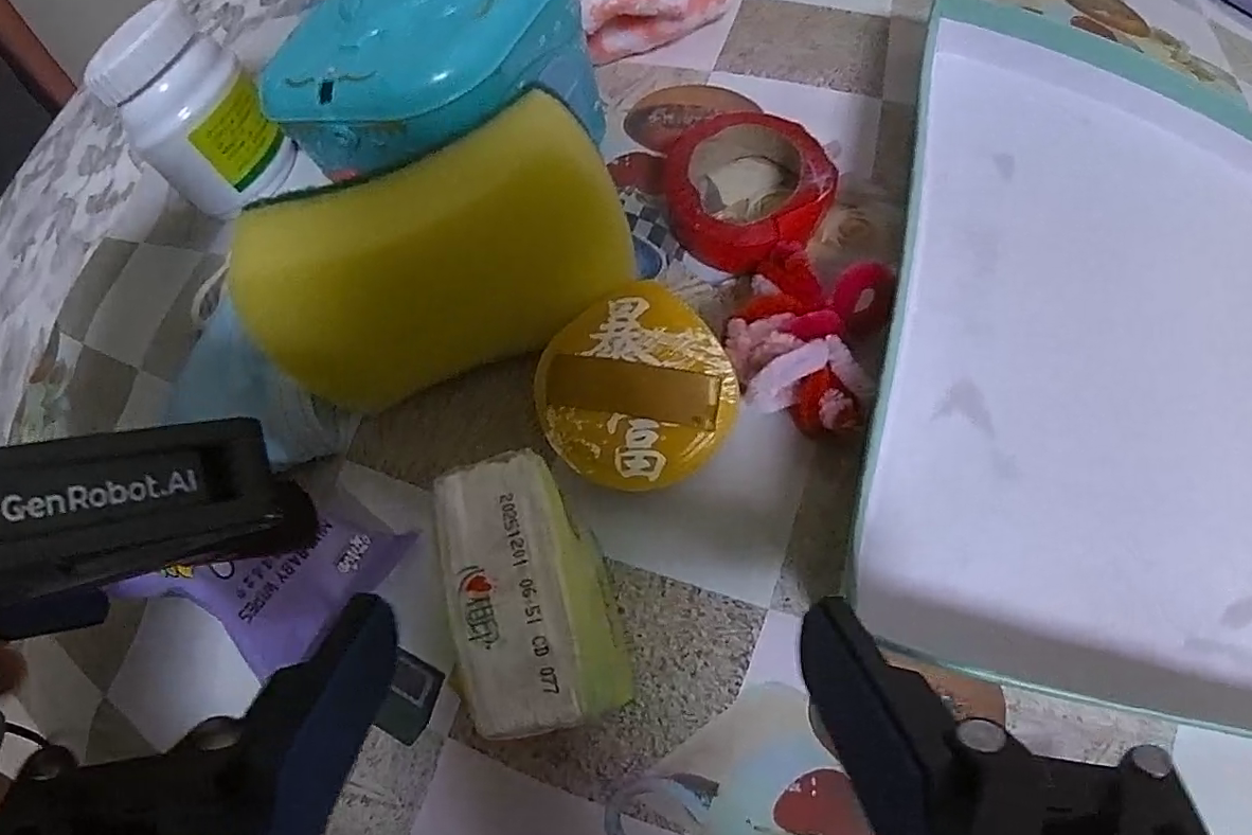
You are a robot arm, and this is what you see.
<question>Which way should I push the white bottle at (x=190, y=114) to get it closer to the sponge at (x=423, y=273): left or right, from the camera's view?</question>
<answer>right</answer>
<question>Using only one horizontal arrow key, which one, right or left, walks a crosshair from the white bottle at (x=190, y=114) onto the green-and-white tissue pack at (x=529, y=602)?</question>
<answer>right</answer>
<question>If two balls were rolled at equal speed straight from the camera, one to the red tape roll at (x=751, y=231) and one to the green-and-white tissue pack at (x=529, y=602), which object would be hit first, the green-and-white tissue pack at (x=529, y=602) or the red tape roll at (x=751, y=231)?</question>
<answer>the green-and-white tissue pack</answer>
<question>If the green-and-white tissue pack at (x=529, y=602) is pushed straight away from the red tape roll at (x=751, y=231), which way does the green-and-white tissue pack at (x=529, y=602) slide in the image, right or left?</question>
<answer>left</answer>
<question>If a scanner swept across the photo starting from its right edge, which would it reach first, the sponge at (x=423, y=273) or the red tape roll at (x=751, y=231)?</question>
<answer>the red tape roll</answer>
